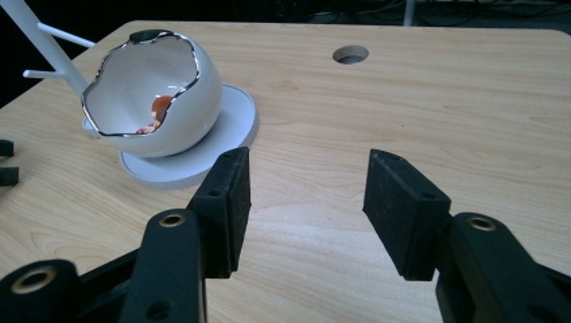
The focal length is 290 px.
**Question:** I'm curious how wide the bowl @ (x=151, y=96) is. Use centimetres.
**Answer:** About 12.3 centimeters, judging by the image.

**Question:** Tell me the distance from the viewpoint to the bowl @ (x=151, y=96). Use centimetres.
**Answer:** Roughly 34.6 centimeters from the viewpoint.

